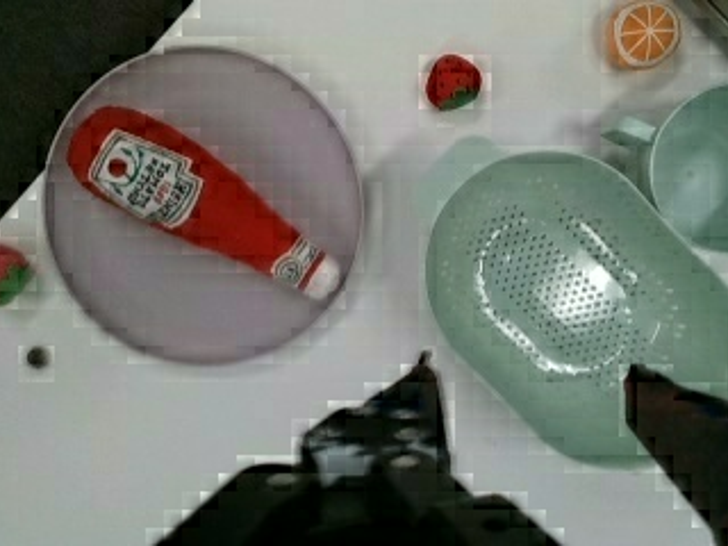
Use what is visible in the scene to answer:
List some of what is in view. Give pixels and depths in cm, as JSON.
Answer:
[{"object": "strainer", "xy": [578, 296], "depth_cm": 53.5}]

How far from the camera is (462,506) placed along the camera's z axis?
9.0cm

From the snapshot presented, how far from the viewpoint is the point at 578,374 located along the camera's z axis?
53.6cm

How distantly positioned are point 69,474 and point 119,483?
0.136 feet

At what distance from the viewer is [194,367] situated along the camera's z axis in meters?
0.58

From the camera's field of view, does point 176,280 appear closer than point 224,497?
No

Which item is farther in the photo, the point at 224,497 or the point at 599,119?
the point at 599,119

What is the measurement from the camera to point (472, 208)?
520 millimetres

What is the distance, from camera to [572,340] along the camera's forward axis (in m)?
0.54

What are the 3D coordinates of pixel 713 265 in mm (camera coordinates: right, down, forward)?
(289, -7, 569)

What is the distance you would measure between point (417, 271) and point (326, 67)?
0.19 meters

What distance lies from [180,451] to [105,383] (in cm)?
8.3

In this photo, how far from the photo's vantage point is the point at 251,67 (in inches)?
22.58

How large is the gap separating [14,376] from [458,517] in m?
0.59

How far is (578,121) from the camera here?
57.7 centimetres

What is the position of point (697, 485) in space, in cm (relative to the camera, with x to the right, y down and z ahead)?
(7.0, 4.5, 14.6)

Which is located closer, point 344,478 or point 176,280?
point 344,478

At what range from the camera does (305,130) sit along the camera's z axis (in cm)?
57.6
